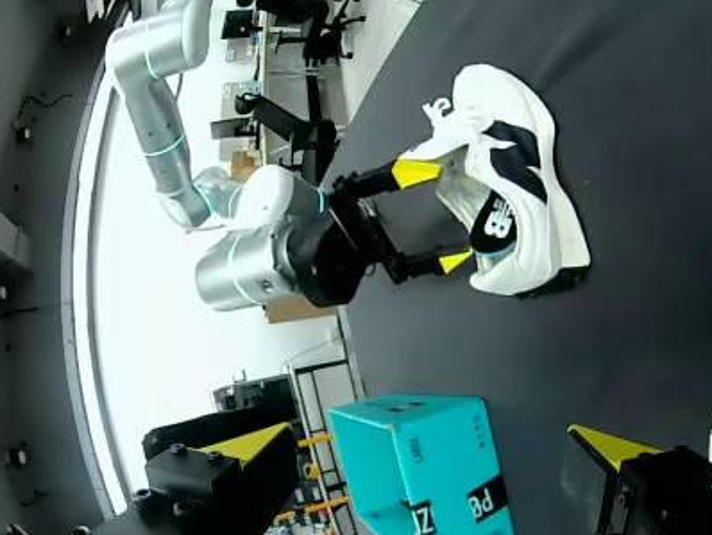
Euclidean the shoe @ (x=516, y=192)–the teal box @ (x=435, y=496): 411 millimeters
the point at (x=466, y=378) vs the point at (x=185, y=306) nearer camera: The point at (x=466, y=378)
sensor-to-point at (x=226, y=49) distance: 3946 millimeters
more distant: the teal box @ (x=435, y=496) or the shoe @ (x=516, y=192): The teal box
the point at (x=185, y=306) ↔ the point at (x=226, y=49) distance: 3120 millimeters
